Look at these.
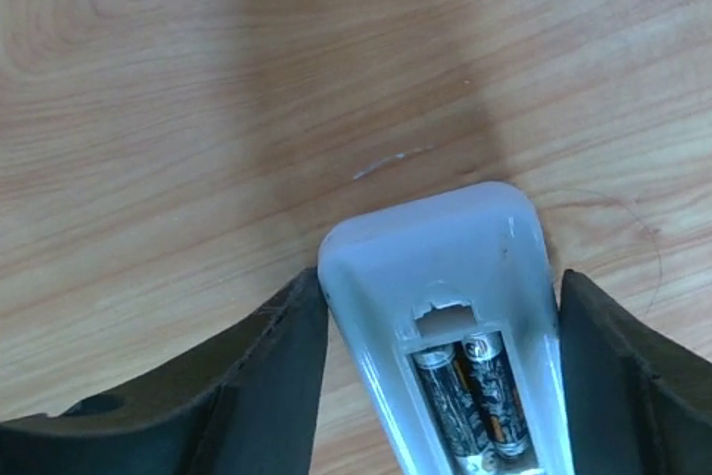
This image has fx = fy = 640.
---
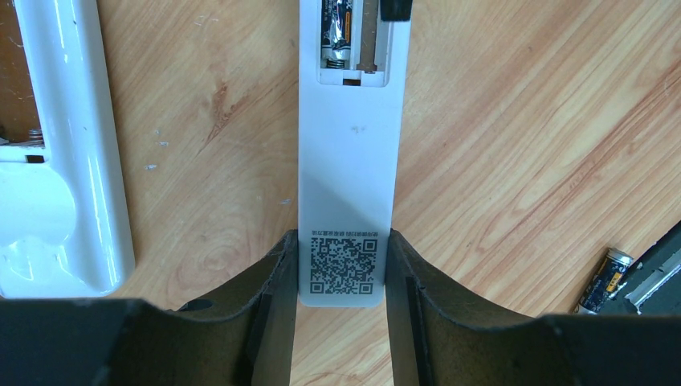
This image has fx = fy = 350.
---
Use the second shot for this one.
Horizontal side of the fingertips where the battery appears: right
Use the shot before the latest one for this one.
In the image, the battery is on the right.
